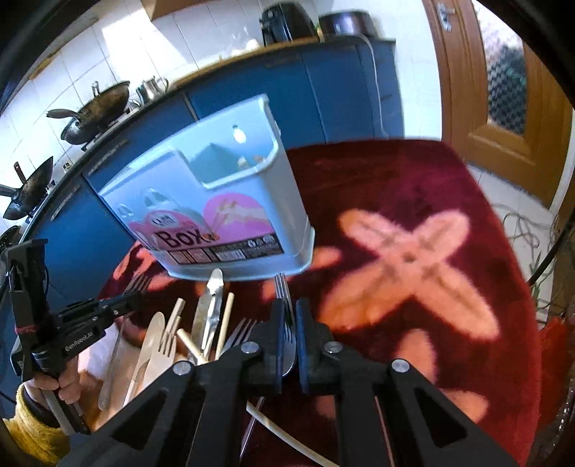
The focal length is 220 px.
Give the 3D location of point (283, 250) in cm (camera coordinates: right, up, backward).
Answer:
(-0.4, -0.1, -18.0)

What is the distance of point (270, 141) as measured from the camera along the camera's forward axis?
162 millimetres

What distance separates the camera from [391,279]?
157 mm

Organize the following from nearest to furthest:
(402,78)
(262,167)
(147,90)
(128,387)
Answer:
(262,167), (128,387), (147,90), (402,78)

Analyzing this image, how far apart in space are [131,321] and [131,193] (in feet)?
0.54

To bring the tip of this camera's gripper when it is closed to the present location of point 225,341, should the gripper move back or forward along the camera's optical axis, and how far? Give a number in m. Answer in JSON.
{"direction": "forward", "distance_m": 0.034}

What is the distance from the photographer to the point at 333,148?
13.27 inches

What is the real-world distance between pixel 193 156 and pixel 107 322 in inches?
7.15

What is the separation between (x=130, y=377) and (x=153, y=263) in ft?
0.58

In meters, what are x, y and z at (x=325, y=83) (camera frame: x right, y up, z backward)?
(0.153, 0.694, -0.721)

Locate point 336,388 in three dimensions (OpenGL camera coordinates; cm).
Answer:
(1.7, -4.9, -6.5)

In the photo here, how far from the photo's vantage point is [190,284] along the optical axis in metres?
0.23

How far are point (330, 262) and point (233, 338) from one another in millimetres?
104

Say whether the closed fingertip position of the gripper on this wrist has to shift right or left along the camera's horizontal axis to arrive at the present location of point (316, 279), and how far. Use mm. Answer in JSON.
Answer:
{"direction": "right", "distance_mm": 22}

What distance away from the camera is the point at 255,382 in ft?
0.21

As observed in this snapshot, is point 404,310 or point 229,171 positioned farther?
point 229,171

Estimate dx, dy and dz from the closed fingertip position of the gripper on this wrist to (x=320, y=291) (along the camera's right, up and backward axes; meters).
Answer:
(0.025, 0.003, -0.042)

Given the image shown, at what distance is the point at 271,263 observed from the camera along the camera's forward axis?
7.48 inches

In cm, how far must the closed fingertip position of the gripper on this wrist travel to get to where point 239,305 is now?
7.3

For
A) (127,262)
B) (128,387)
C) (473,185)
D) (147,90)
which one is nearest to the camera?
(128,387)

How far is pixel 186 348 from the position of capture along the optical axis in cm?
16.8

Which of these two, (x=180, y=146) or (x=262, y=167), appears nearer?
(x=262, y=167)

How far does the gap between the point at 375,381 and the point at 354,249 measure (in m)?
0.14

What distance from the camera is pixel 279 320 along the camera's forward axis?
9.8 centimetres

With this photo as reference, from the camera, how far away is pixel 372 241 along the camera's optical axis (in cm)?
19.0

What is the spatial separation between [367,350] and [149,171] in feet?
0.64

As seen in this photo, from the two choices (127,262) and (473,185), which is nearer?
(473,185)
